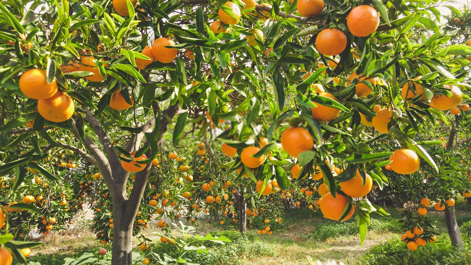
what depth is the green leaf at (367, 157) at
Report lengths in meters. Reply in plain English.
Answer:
The depth of the green leaf at (367, 157) is 0.554 meters.
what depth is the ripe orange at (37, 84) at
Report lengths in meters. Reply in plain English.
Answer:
The depth of the ripe orange at (37, 84) is 0.583 meters.
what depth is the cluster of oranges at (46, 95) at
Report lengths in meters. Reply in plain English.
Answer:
The depth of the cluster of oranges at (46, 95) is 0.608 meters.
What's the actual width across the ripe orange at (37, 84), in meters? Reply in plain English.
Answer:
The real width of the ripe orange at (37, 84) is roughly 0.071 meters.
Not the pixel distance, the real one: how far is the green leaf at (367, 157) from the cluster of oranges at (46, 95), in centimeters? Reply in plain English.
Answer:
The 3D distance between the green leaf at (367, 157) and the cluster of oranges at (46, 95) comes to 58.7 centimeters.
